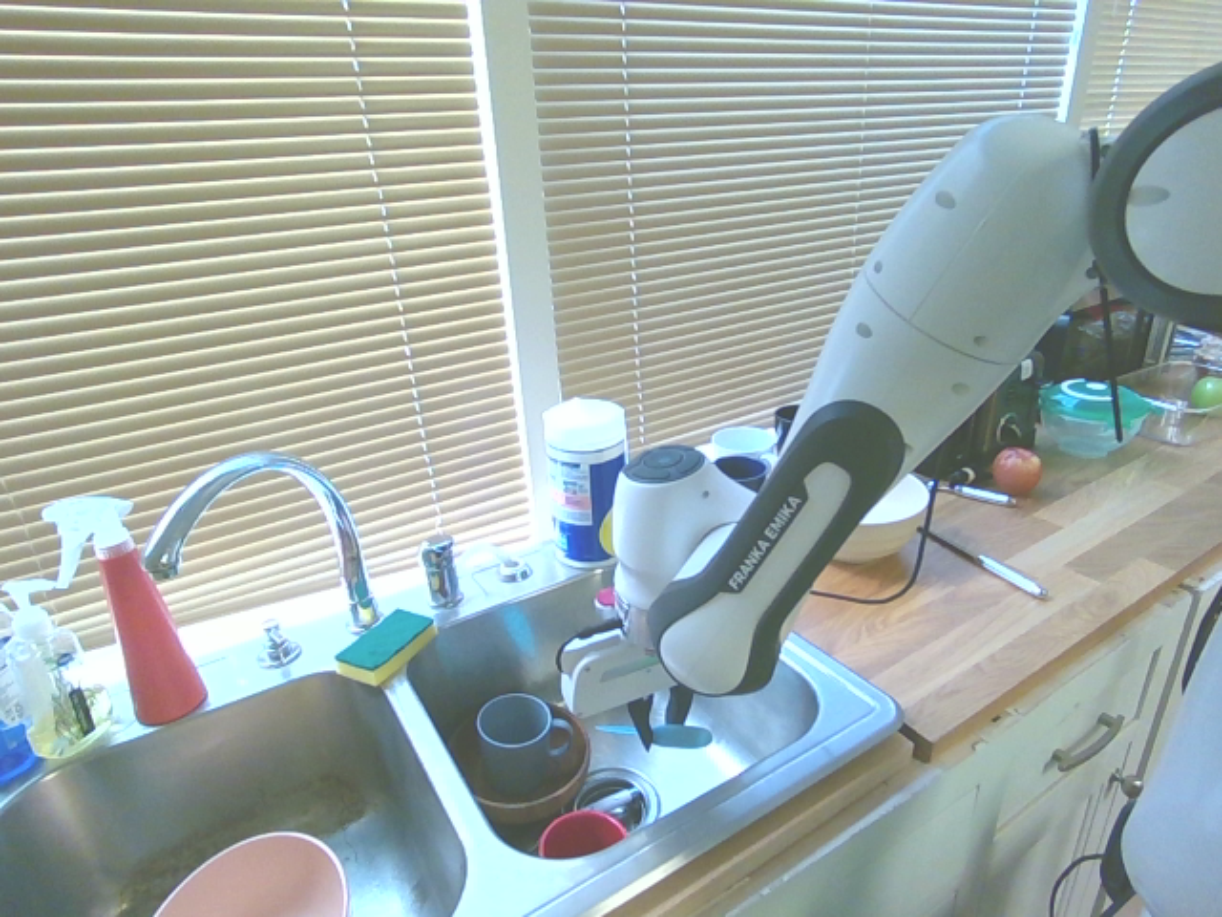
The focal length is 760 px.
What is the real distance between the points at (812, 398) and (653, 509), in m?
0.181
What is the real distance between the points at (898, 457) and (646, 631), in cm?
30.4
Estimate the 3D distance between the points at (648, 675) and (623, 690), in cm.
2.7
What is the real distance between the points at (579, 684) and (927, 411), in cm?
39.7
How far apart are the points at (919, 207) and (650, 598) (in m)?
0.372
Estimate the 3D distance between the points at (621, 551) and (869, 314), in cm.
29.2
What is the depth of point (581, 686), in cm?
68.8
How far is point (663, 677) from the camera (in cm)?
72.8
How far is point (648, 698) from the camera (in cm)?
74.4
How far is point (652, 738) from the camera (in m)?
0.775
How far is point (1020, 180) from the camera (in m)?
0.383
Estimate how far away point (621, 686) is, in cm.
71.0
